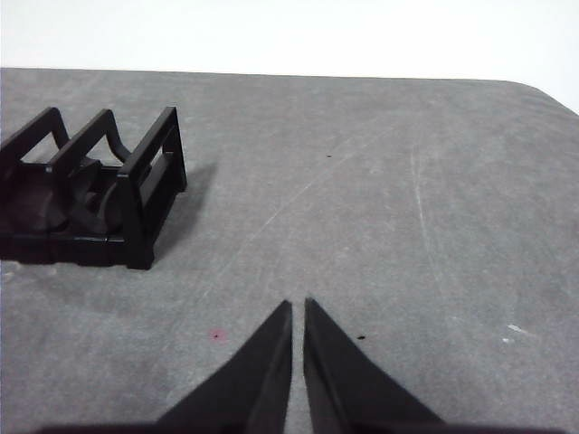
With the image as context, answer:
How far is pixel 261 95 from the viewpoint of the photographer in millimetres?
606

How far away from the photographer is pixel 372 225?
1.154ft

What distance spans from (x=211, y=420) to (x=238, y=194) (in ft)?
1.055

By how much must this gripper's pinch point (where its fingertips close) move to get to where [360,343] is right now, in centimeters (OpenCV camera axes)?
(3.8, 4.9, 12.9)

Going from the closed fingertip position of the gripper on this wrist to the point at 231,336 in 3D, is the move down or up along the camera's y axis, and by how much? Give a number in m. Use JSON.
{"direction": "down", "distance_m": 0.045}

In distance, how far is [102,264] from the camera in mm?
295

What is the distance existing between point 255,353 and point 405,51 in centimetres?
68.3

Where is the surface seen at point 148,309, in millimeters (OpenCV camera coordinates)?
(-96, 61, 266)

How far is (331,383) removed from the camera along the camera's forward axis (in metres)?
0.078

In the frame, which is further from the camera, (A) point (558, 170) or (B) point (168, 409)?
(A) point (558, 170)

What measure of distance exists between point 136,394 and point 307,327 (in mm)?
159

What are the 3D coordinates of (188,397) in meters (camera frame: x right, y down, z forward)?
(-0.019, 0.033, 0.073)

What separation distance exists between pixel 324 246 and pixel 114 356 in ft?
0.543

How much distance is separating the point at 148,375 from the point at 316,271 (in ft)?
0.428

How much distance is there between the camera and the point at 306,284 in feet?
0.953

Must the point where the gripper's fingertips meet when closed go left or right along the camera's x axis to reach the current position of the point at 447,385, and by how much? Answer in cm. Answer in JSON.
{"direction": "right", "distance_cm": 8.4}

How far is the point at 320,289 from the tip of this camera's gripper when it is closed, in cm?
16.6

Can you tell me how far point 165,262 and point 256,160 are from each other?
0.174 metres

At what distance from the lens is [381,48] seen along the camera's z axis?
0.668 m

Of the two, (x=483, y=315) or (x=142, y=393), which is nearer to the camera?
(x=142, y=393)

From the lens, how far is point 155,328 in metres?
0.254

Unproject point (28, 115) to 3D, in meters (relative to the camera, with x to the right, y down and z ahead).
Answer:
(-0.334, -0.125, 0.509)

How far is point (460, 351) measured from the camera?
25.0 centimetres

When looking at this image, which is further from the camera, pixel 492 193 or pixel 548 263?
pixel 492 193

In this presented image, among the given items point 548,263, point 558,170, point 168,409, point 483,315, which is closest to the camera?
point 168,409

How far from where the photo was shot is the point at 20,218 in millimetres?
291

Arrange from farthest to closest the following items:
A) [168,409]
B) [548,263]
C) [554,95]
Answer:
[554,95] > [548,263] > [168,409]
